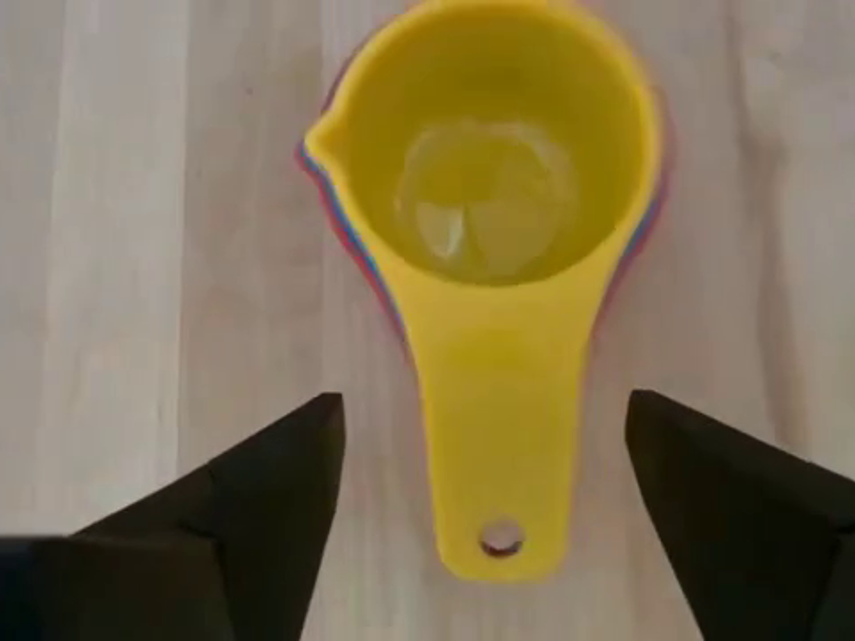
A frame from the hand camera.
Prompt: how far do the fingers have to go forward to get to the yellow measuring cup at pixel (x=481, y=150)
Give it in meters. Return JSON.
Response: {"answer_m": 0.084}

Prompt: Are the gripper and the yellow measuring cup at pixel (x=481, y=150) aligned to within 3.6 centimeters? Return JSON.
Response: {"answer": false}

